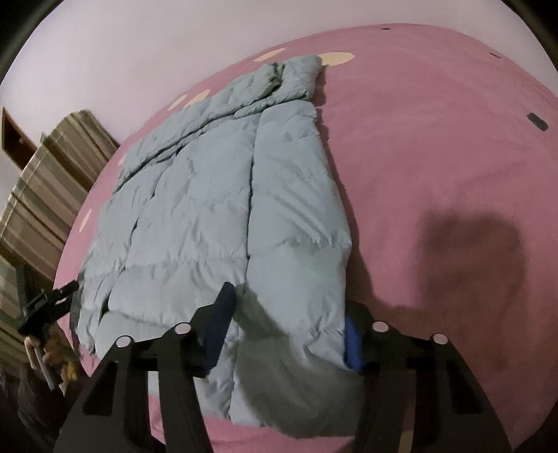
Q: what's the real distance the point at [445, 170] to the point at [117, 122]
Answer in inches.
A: 53.3 in or so.
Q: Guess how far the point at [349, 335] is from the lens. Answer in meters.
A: That's 0.077 m.
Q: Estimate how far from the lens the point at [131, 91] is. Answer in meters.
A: Roughly 0.633 m from the viewpoint.
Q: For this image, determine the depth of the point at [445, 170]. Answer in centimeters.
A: 10.7 cm from the camera.
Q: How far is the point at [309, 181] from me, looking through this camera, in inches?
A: That's 5.4 in.
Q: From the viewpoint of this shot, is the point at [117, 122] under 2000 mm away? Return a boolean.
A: true
